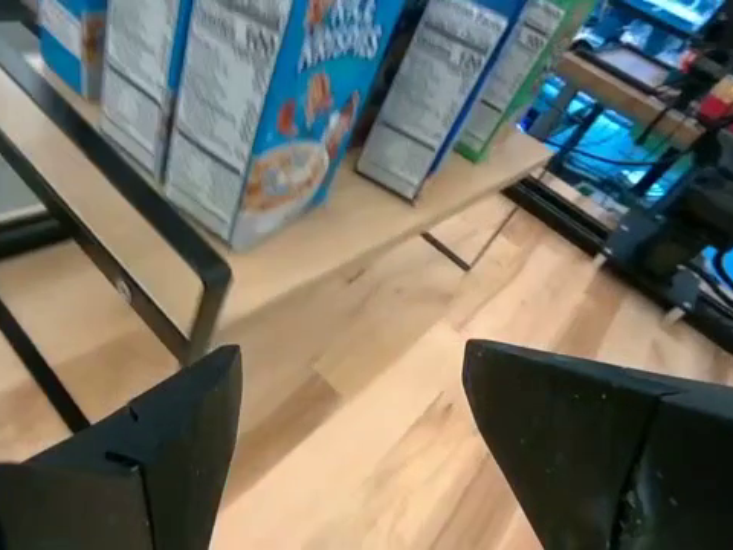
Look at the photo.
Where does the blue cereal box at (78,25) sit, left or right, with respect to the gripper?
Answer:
left
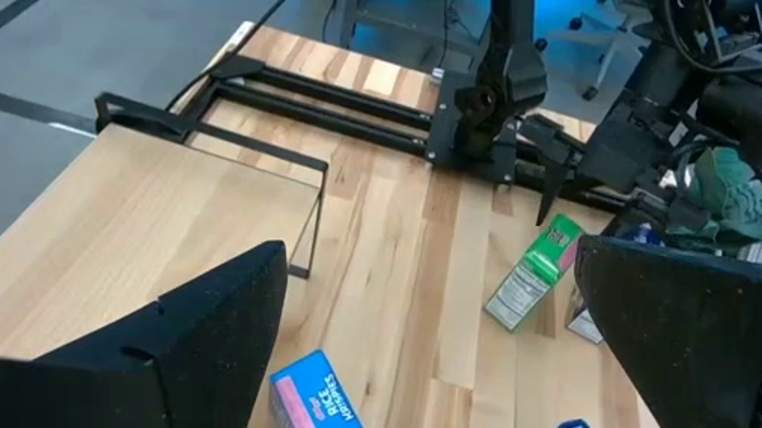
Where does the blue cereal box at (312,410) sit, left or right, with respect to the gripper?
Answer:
left
